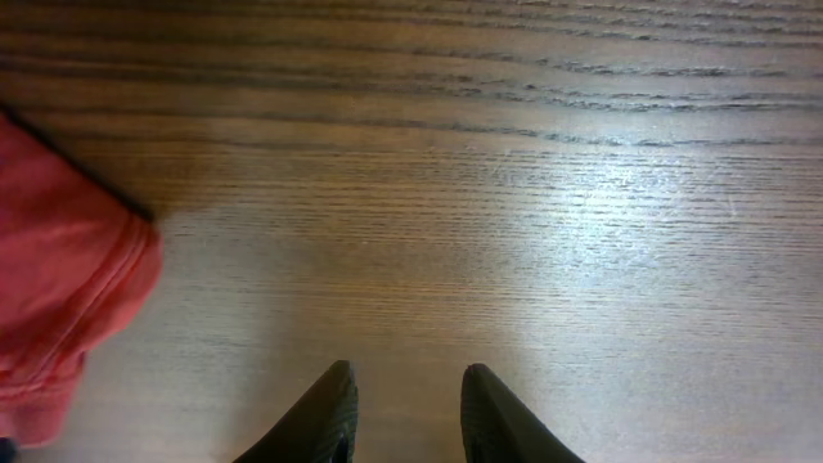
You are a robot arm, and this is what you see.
From the wrist cam's point of view, where is the cloth near x=81, y=259 relative to the gripper's aim, horizontally and vertically?
10.7 centimetres left, then 0.6 centimetres up
The cloth near x=81, y=259 — depth?
13.5 centimetres
